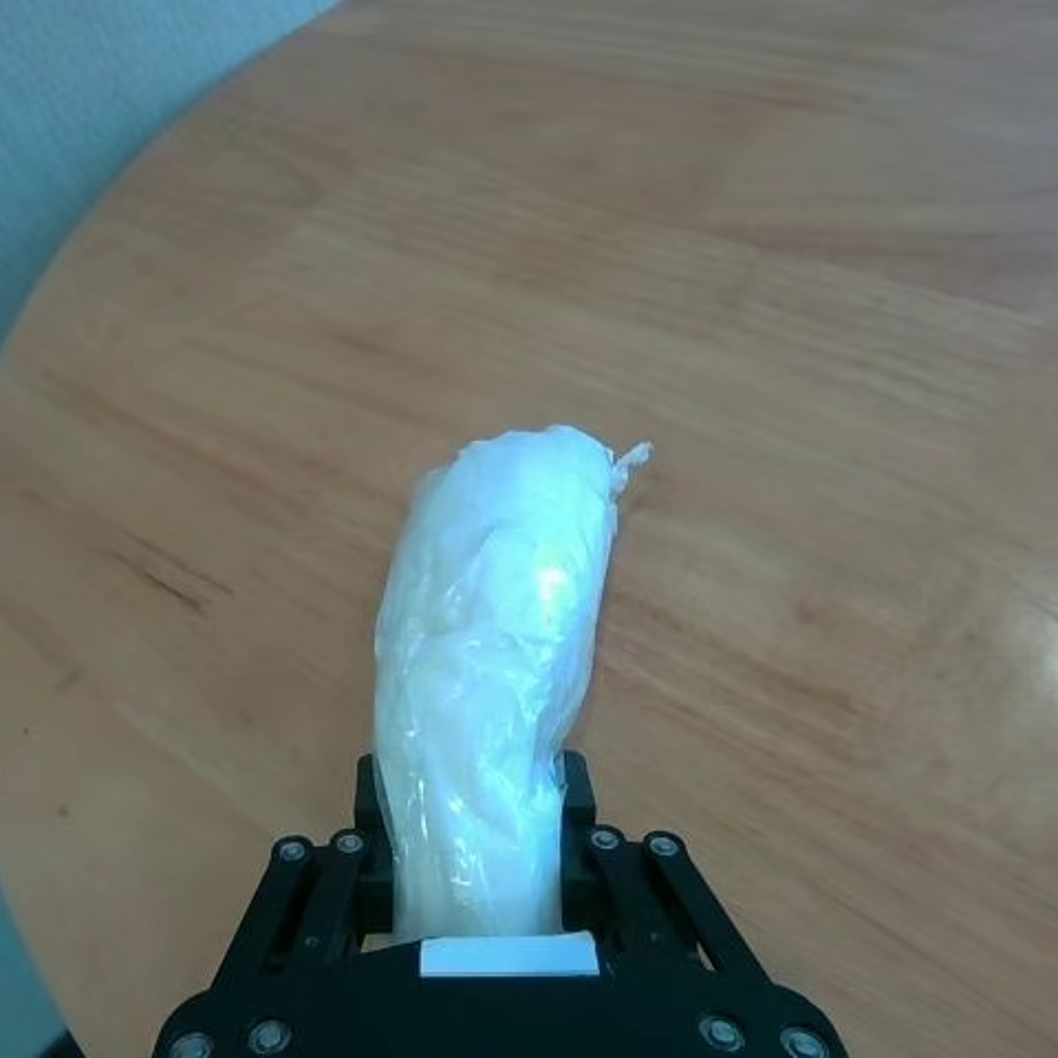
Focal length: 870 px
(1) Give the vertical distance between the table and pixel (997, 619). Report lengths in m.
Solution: ~0.000 m
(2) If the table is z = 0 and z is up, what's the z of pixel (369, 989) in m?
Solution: ~0.082 m
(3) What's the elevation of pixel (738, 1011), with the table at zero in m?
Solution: ~0.077 m
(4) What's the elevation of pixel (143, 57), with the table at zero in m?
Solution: ~0.024 m
